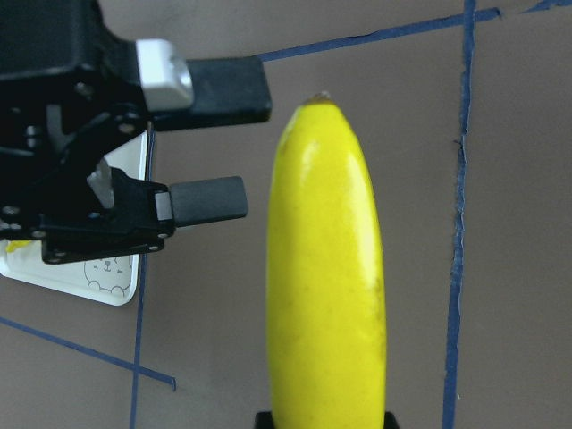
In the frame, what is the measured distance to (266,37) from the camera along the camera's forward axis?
0.476 metres

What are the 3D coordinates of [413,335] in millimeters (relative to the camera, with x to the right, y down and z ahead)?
(114, 111, 374)

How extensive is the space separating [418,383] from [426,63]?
0.291 m

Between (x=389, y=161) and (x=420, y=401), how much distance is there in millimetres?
220

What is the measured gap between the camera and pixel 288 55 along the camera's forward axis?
459mm

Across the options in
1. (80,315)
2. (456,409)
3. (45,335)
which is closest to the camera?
(456,409)

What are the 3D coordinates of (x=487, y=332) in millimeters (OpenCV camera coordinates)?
(166, 99, 342)

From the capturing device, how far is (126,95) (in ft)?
0.487

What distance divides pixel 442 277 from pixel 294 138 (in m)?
0.282

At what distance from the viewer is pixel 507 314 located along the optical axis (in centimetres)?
33.6

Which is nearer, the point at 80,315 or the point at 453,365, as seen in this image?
the point at 453,365

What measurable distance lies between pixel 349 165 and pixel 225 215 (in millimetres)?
158

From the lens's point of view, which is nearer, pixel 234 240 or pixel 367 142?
pixel 367 142

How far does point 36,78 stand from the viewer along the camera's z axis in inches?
5.01

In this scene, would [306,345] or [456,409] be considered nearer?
[306,345]

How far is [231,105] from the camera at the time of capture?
0.172 metres

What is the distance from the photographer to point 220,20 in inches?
20.29

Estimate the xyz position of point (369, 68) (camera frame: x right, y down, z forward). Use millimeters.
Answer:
(81, -143, 408)

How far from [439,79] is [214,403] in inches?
16.83

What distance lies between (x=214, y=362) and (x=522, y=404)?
32.2 cm

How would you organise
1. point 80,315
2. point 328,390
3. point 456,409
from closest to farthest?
point 328,390
point 456,409
point 80,315

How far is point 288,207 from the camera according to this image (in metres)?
0.123

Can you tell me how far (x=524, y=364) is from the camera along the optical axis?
1.075 feet
